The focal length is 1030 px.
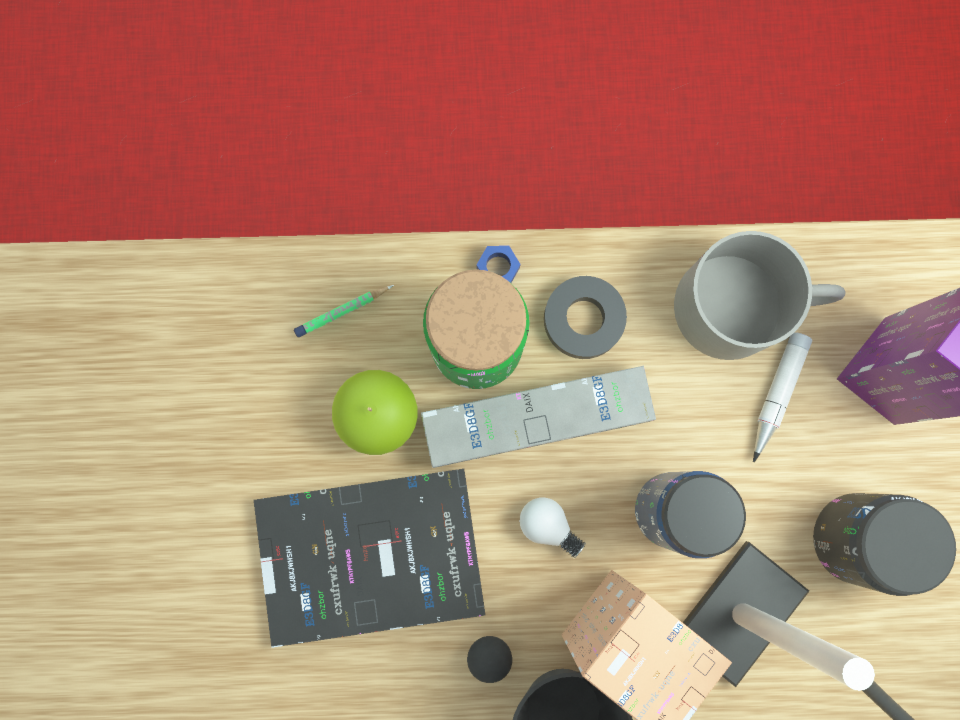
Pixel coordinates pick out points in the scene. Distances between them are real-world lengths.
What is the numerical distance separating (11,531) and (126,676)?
154 millimetres

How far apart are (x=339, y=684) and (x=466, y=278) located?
0.356 meters

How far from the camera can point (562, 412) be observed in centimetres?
83.5

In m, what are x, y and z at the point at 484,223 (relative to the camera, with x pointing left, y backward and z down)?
(-0.007, -1.649, -0.218)

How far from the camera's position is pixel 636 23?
1.687 metres

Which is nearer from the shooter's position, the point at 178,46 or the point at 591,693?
the point at 591,693

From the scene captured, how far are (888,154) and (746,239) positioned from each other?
979 mm

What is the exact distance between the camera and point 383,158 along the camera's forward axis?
166.1 cm

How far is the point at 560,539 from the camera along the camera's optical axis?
832 mm

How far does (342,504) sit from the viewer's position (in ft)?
2.793

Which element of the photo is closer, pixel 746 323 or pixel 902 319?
pixel 902 319

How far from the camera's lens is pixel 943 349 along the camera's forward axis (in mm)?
681

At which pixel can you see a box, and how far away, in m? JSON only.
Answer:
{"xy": [642, 653], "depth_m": 0.671}

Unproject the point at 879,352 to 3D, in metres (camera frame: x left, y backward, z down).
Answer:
(-0.313, -0.810, -0.006)

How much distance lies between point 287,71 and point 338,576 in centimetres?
107.2

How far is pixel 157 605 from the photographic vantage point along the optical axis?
0.854m

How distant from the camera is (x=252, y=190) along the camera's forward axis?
1.656m

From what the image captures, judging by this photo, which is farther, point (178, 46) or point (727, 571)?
point (178, 46)
